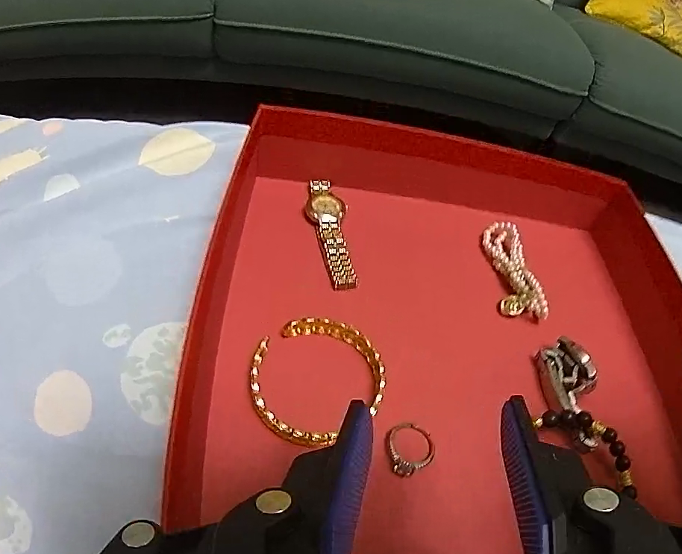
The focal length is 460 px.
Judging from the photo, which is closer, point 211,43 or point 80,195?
point 80,195

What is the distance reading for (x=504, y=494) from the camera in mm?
168

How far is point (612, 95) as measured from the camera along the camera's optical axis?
73.4 cm

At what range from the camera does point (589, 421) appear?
177 mm

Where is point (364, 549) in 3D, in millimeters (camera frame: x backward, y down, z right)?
(-148, 99, 4)

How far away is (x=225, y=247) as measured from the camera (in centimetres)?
19.6

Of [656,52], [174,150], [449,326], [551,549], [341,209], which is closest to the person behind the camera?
[551,549]

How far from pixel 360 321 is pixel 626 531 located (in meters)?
0.165

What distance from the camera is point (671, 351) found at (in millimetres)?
205

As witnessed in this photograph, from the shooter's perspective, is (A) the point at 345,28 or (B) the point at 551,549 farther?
(A) the point at 345,28

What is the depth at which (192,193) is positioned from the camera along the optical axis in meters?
0.256

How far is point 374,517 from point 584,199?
239 millimetres

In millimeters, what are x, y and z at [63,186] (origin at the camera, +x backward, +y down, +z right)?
(-243, -56, -173)

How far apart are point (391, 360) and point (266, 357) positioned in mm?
56

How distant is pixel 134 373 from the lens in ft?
0.598

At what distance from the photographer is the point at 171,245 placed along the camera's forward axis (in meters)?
0.230

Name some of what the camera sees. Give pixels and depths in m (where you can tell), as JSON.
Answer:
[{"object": "pearl bracelet", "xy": [515, 272]}, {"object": "dark bead bracelet", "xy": [593, 440]}, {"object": "gold watch", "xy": [331, 234], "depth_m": 0.245}, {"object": "ring", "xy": [411, 448]}, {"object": "red tray", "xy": [197, 320], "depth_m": 0.151}, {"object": "silver watch", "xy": [564, 373], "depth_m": 0.204}]

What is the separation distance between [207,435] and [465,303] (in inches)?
5.63
